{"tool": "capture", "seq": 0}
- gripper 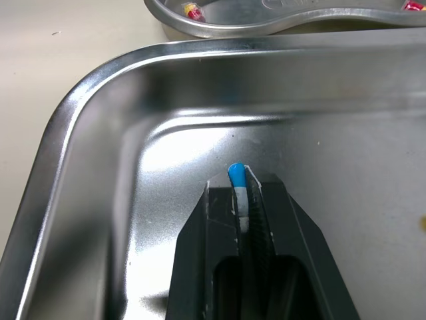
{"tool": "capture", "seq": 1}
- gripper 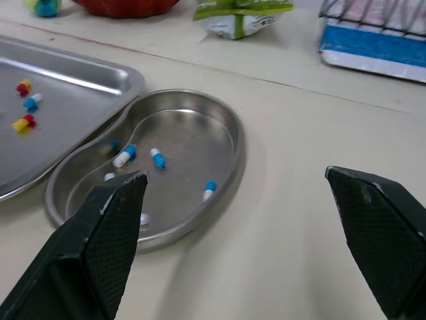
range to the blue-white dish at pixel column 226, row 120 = 241 mm
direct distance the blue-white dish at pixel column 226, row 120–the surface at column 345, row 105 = 154 mm
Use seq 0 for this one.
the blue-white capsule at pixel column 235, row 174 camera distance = 98 mm
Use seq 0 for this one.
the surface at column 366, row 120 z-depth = 118 mm
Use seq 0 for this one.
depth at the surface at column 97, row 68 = 104 mm
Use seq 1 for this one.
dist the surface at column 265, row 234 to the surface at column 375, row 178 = 100 mm
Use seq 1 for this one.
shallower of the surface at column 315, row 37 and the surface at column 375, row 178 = The surface at column 375, row 178
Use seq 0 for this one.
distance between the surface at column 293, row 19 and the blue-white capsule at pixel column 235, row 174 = 78 mm
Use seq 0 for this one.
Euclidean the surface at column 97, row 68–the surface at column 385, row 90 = 126 mm
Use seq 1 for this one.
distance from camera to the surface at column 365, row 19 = 395 mm
